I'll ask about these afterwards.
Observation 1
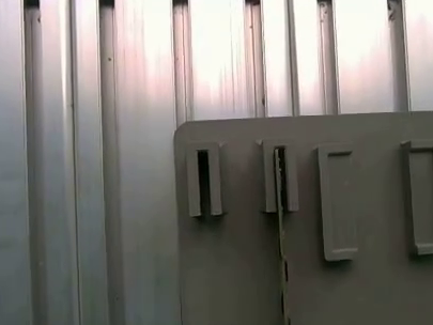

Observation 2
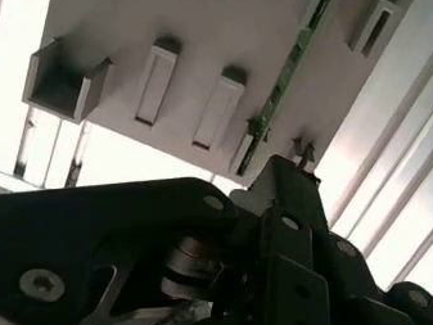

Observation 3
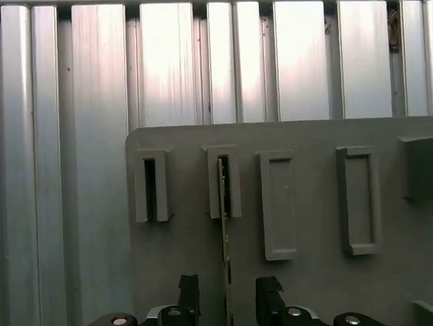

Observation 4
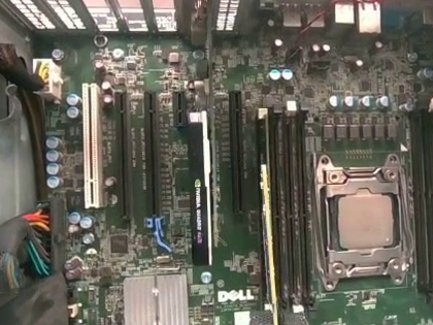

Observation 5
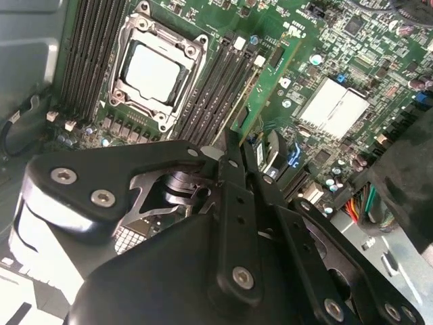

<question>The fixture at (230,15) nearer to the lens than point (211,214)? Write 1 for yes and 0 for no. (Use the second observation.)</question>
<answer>0</answer>
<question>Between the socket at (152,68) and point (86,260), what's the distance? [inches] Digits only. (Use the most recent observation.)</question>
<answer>8.1</answer>
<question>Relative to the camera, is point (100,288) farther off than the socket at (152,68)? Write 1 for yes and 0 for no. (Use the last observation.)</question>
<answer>0</answer>
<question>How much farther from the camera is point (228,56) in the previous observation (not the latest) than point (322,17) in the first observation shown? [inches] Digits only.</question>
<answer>2.9</answer>
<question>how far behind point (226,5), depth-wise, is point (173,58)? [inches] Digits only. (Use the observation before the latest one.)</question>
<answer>1.9</answer>
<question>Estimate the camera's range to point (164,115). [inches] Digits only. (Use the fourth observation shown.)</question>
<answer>12.0</answer>
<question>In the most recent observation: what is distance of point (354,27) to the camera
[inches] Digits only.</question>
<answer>8.3</answer>
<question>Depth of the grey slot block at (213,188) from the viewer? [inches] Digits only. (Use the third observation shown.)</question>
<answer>6.2</answer>
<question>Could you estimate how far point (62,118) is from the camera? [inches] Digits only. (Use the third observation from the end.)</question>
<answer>7.1</answer>
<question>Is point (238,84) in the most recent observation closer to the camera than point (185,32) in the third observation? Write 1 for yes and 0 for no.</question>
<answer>0</answer>
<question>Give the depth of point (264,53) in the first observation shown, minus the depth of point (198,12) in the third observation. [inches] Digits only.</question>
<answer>1.7</answer>
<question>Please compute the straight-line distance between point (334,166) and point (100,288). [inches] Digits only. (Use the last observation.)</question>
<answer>10.3</answer>
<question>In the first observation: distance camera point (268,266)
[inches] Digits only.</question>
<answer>8.5</answer>
